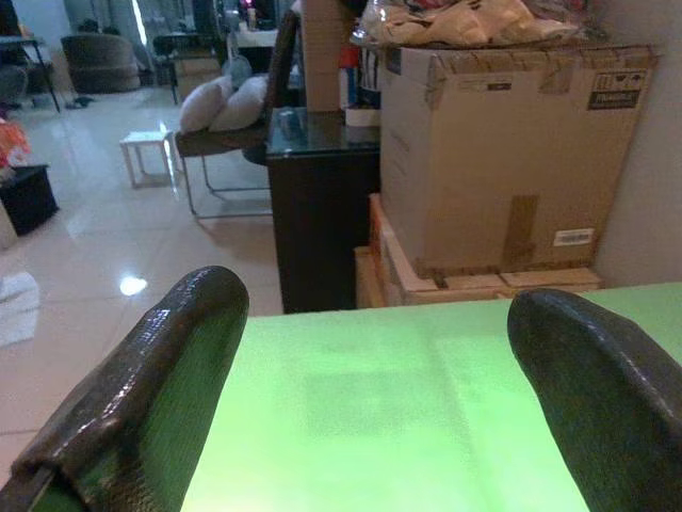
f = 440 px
[request] Compute the depth of the spot at (623, 50) in camera coordinates.
[reply] 0.579 m
[request] What's the 3D distance the spot at (289, 114) to the spot at (278, 403)?
[reply] 1.018 m
[request] Work out whether the spot at (129, 370) or the spot at (278, 403) is the more distant one.
[reply] the spot at (278, 403)
[request] Need the camera-distance difference: the spot at (289, 114) minus the spot at (356, 139).
[reply] 0.214 m
[request] Depth estimate for the spot at (651, 380), please.
[reply] 0.065 m
[request] Range to the spot at (524, 80)?
[reply] 0.575 m
[request] what is distance between the spot at (356, 139) and the spot at (651, 380)
[reply] 1.005 m
[request] I'm wondering how far the spot at (623, 50) is from the spot at (524, 80).
[reply] 0.141 m
